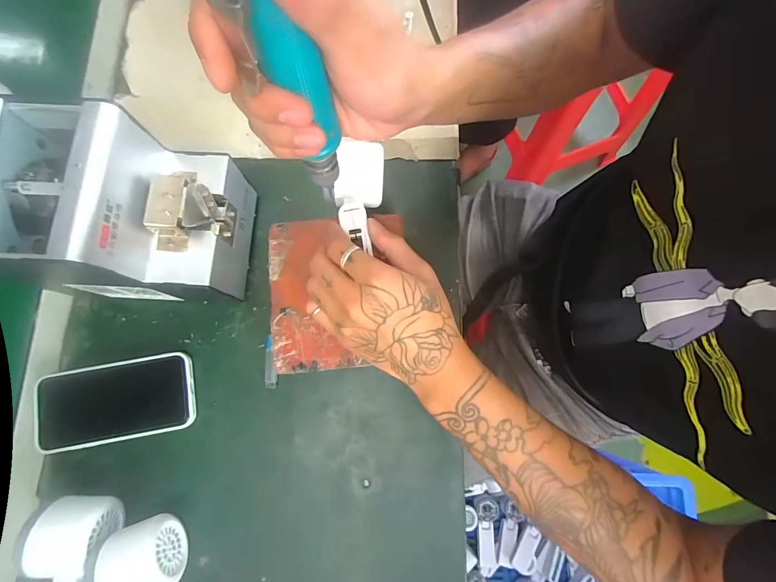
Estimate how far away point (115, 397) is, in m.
0.35
